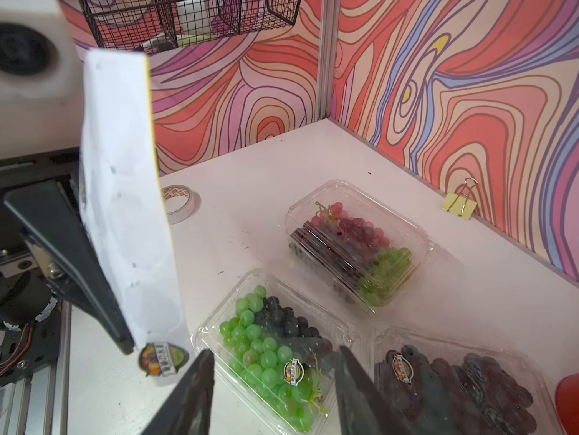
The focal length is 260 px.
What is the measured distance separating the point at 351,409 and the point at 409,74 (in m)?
0.655

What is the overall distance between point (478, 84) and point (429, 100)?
9.3cm

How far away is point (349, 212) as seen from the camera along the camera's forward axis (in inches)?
18.49

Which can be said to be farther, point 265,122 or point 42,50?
point 265,122

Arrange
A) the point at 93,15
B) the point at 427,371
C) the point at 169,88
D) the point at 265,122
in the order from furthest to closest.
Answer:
the point at 265,122 → the point at 169,88 → the point at 93,15 → the point at 427,371

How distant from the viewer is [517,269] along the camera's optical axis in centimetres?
45.0

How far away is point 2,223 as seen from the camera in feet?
0.406

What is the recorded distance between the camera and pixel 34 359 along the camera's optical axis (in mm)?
339

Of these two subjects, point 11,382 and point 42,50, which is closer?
point 42,50

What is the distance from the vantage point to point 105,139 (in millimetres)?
68

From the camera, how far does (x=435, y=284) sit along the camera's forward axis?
431mm

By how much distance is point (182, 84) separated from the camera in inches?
23.88

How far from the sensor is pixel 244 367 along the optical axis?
301 millimetres

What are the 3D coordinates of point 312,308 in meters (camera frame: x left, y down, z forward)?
(-0.034, 0.128, 0.394)

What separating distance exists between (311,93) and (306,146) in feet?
0.659

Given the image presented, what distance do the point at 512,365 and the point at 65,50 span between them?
437 millimetres

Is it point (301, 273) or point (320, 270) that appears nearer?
point (320, 270)

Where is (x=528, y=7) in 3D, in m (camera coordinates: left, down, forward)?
(-0.349, -0.286, 0.395)

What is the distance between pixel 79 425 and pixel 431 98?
766 mm

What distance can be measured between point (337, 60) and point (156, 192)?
0.799 metres

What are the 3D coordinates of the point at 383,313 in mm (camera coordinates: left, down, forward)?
(-139, 134, 397)

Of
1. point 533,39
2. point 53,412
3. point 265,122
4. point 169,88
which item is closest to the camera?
point 53,412

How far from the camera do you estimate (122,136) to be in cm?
6.9
